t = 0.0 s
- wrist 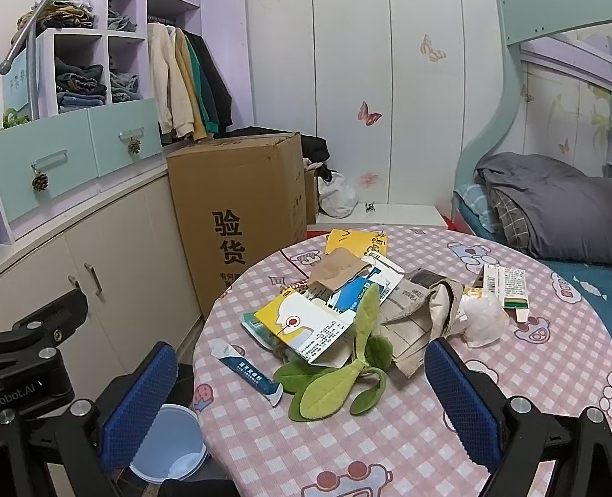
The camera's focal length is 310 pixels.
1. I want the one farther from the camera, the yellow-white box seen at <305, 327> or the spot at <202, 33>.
the spot at <202, 33>
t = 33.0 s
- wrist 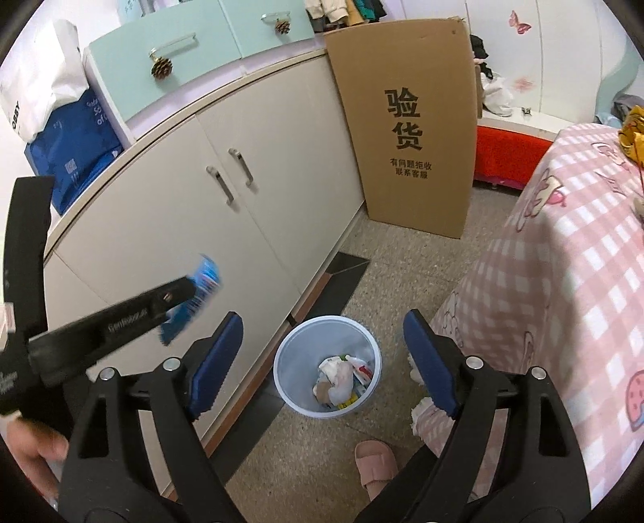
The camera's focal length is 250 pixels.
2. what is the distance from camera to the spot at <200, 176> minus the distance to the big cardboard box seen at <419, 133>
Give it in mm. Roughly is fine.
about -248 millimeters
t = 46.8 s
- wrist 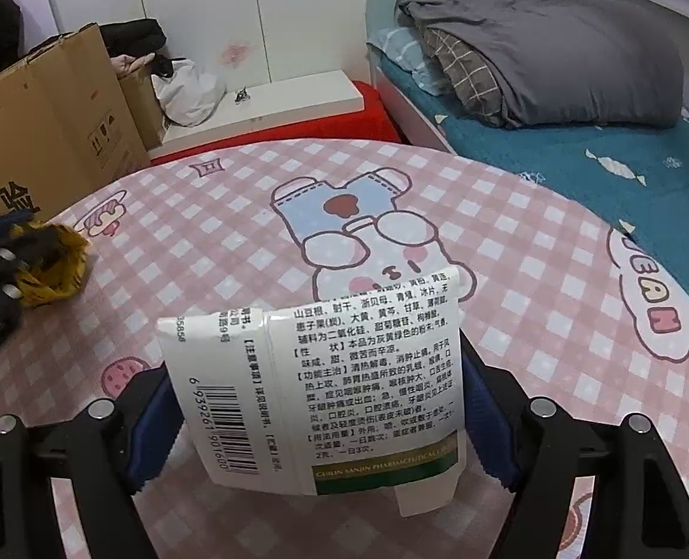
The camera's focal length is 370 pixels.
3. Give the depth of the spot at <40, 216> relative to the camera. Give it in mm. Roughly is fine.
about 637 millimeters
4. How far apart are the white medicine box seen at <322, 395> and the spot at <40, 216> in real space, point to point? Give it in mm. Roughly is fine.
about 905 millimeters
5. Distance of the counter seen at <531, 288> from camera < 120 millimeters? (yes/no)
no
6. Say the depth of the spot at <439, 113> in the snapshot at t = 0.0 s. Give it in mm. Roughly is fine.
about 1408 millimeters
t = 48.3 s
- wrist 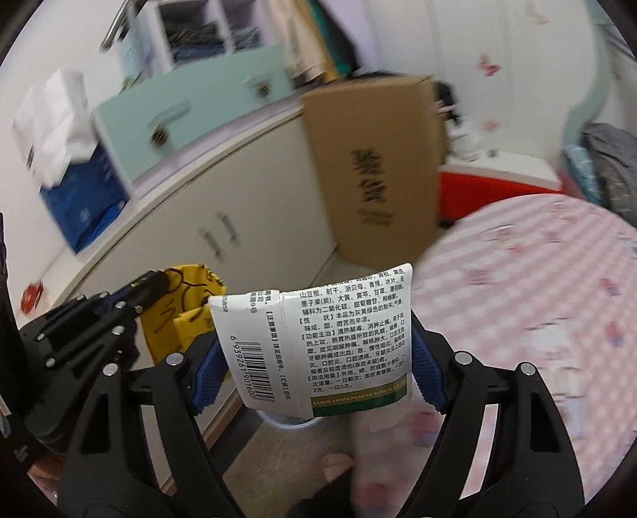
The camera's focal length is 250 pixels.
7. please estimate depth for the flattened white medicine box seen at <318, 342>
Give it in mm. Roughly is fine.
about 80 millimeters
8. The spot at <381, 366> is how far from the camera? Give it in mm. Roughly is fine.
about 82 millimeters
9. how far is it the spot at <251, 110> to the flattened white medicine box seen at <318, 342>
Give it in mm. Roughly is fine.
about 868 millimeters
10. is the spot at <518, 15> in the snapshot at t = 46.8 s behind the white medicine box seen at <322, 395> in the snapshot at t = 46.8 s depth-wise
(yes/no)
yes
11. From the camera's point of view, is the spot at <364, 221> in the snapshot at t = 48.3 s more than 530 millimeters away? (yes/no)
yes
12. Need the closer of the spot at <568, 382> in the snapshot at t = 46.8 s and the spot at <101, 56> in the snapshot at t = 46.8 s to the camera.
the spot at <568, 382> in the snapshot at t = 46.8 s
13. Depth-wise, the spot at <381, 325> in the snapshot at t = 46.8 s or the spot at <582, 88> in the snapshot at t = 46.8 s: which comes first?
the spot at <381, 325> in the snapshot at t = 46.8 s
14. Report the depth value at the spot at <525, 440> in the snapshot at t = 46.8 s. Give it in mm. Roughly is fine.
about 71 millimeters
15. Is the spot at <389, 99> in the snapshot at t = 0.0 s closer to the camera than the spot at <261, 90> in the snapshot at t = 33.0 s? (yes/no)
no
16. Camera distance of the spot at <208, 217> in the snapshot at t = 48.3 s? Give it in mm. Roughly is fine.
about 607 millimeters
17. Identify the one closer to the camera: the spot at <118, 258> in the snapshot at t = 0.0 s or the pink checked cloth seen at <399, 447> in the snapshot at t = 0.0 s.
the pink checked cloth seen at <399, 447> in the snapshot at t = 0.0 s
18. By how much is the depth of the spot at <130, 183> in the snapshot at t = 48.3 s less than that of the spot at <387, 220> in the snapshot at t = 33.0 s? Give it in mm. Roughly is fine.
607 millimeters
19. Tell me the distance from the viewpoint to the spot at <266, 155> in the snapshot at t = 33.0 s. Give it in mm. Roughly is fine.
about 593 millimeters
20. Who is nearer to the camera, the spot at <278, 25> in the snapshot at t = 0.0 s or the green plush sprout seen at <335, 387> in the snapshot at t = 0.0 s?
the green plush sprout seen at <335, 387> in the snapshot at t = 0.0 s
